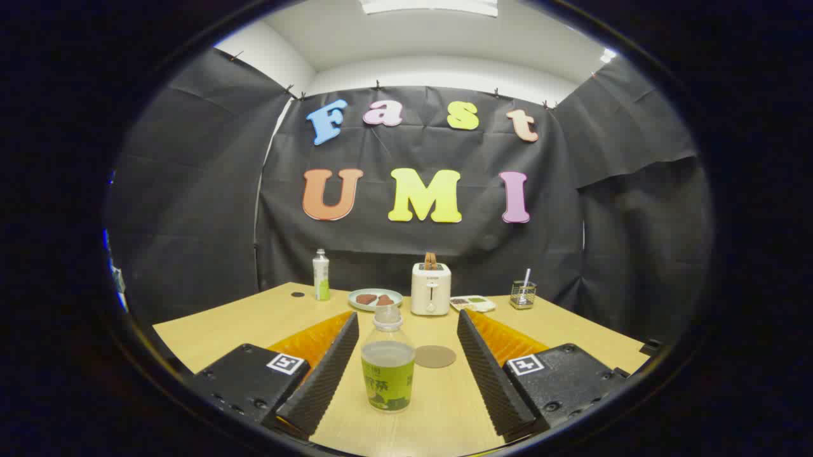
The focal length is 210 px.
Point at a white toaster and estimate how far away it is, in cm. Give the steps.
Pixel: (430, 288)
Edge pixels: (411, 288), (449, 289)
Size in pixels = √((449 - 411)² + (289 - 288)²) = 38 px
Actual size ≈ 11.5 cm
Distance = focal length · actual size / size in pixels = 210 · 11.5 / 38 = 63.6 cm
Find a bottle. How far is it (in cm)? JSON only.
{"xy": [387, 361], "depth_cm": 15.8}
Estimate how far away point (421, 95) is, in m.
0.922
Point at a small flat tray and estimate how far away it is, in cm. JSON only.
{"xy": [473, 303], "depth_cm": 64.9}
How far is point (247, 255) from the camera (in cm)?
75.0
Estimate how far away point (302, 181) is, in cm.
89.0
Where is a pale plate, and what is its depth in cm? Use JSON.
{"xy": [357, 299], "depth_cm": 66.7}
